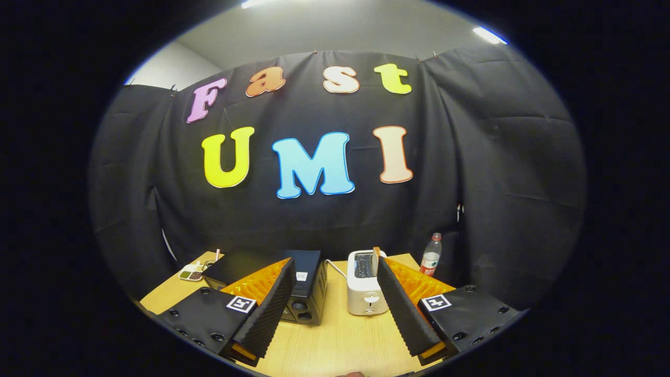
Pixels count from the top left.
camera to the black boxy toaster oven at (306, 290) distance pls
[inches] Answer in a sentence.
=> From the lens, the black boxy toaster oven at (306, 290) is about 11.4 inches away.
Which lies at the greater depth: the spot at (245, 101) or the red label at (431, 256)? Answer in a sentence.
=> Of the spot at (245, 101) and the red label at (431, 256), the one farther from the camera is the spot at (245, 101).
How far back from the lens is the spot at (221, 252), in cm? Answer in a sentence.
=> The spot at (221, 252) lies at roughly 71.2 centimetres from the camera.
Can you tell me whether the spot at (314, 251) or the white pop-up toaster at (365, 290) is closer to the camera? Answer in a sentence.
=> Weighing the spot at (314, 251) against the white pop-up toaster at (365, 290) for camera distance, the nearer is the white pop-up toaster at (365, 290).
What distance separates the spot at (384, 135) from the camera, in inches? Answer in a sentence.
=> The range from the camera to the spot at (384, 135) is 29.8 inches.
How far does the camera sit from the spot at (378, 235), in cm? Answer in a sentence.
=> The spot at (378, 235) is at a depth of 79.6 centimetres.
